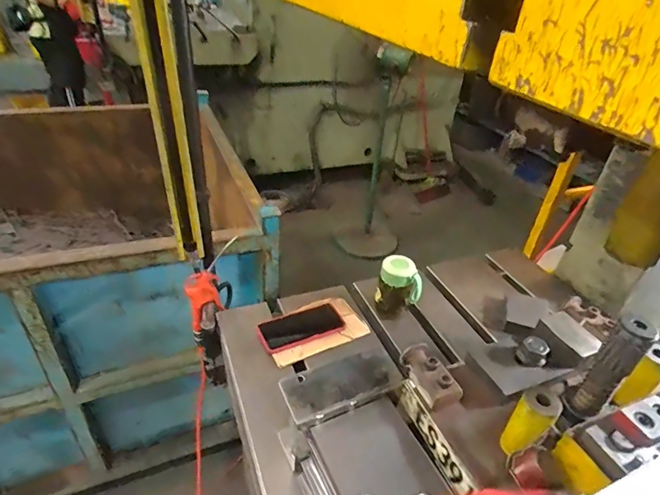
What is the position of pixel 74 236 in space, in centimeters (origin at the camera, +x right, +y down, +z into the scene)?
(-110.3, -5.0, 182.9)

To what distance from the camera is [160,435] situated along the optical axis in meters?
1.50

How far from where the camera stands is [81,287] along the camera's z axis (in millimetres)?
1034

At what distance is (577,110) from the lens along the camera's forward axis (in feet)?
0.55

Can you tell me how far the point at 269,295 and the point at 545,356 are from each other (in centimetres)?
78.1

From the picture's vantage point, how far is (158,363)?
1.25 meters

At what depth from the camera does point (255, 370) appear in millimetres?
821

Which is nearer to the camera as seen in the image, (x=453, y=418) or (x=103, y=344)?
(x=453, y=418)

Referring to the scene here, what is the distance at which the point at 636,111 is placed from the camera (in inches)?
5.74

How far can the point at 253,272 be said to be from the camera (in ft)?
3.79

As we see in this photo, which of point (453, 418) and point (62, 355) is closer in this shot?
point (453, 418)

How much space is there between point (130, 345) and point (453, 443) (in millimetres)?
983

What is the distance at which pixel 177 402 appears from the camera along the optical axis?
139.7cm

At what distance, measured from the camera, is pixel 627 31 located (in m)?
0.14

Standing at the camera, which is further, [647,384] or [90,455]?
[90,455]

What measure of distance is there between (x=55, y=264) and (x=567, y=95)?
1.05 m

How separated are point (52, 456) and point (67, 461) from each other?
0.07 metres

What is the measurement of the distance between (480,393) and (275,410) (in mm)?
383

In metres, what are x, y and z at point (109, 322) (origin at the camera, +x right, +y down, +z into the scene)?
(-0.601, 0.204, 1.150)

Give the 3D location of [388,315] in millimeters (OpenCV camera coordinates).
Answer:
(123, 144, 890)

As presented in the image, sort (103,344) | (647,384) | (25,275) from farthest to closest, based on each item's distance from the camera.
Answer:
(103,344) > (25,275) > (647,384)

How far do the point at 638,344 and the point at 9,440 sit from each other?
5.077 ft

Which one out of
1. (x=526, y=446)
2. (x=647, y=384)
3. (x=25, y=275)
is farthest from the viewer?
(x=25, y=275)
